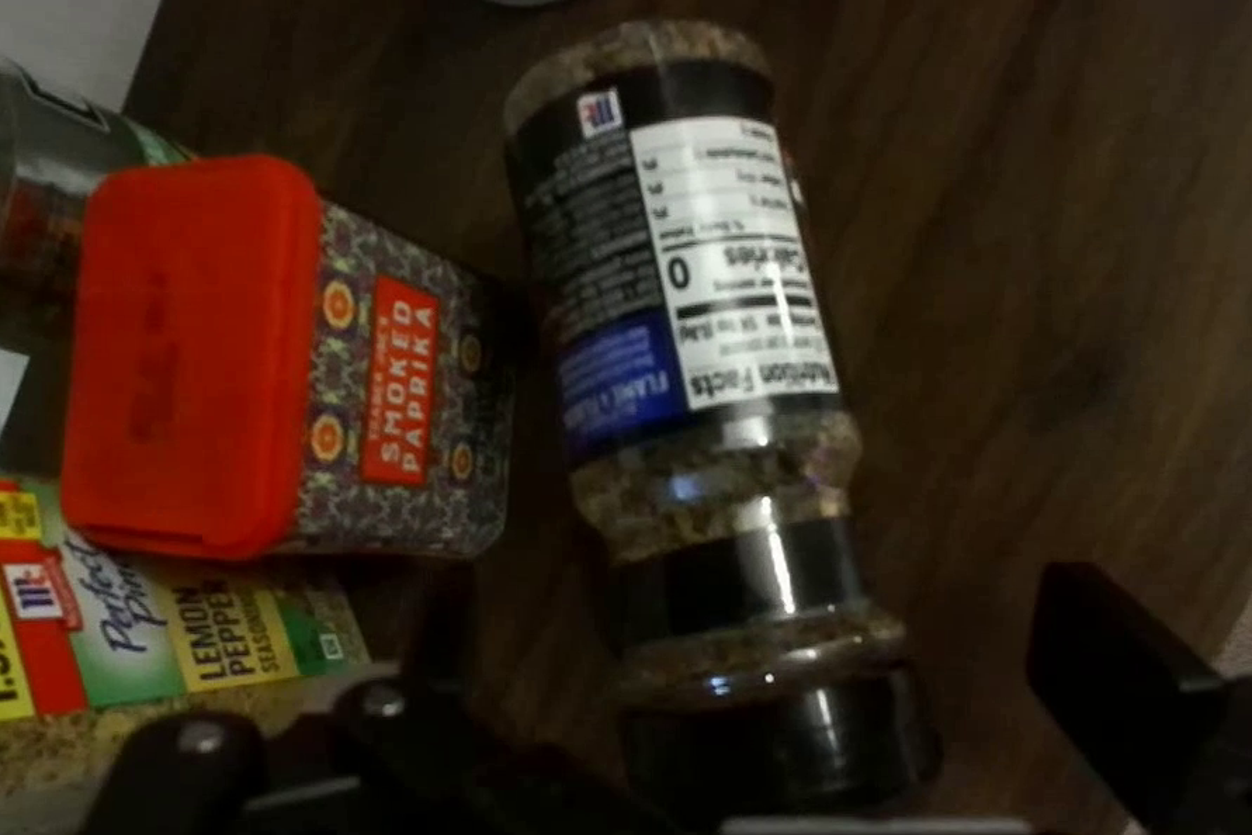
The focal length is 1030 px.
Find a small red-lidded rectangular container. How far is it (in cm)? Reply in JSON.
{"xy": [290, 426], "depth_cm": 16.4}
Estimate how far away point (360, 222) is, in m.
0.178
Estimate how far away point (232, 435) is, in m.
0.163
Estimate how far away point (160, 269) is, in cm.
17.0
